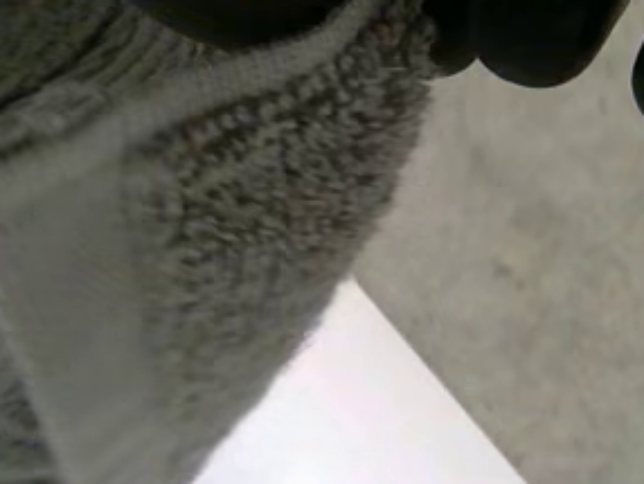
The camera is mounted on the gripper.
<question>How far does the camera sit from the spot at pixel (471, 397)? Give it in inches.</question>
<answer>30.5 in</answer>
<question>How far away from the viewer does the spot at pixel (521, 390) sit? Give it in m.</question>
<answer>0.759 m</answer>
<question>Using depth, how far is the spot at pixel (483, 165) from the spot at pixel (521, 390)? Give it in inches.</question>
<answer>7.7 in</answer>
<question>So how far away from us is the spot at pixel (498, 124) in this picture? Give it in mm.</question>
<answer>712 mm</answer>
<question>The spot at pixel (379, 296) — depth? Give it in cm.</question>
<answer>78.4 cm</answer>
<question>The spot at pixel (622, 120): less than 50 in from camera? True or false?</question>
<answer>true</answer>
